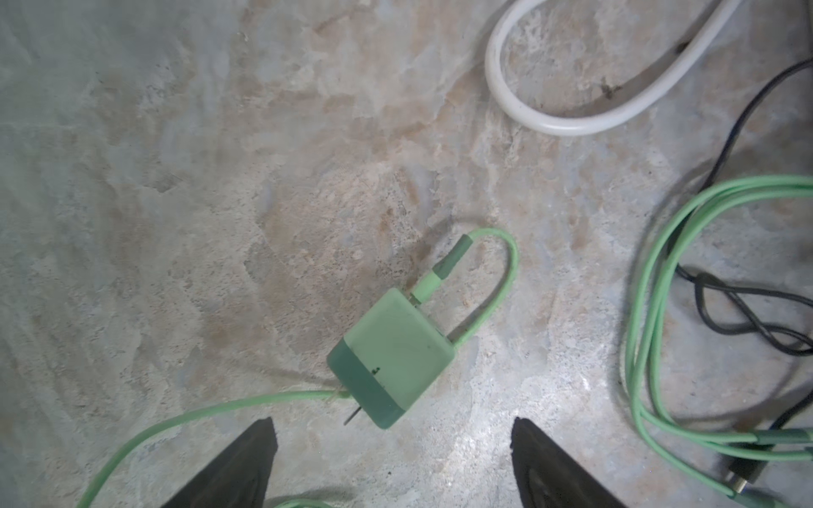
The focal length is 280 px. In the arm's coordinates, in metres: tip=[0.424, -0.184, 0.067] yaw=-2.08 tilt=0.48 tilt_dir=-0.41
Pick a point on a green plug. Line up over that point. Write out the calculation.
Green plug: pixel (392, 358)
Going straight down, the gripper lands at: (394, 396)
Gap right in the picture ≈ -0.001 m
Gap up in the picture ≈ 0.016 m
Picture right, in the arm's axes = (cos(yaw), sin(yaw)) = (cos(-2.08), sin(-2.08)) = (-0.487, -0.873)
Picture up, in the arm's axes = (-sin(yaw), cos(yaw)) = (0.873, -0.487)
Move = gap right · picture right + gap up · picture up = -0.001 · (-0.487, -0.873) + 0.016 · (0.873, -0.487) = (0.014, -0.007) m
New position = tip + move = (0.424, -0.184) + (0.014, -0.007) = (0.438, -0.191) m
Length of the move = √(0.014² + (-0.007)²) = 0.016 m
Lined up to begin with (within 0.02 m)? 0.016 < 0.02, so yes
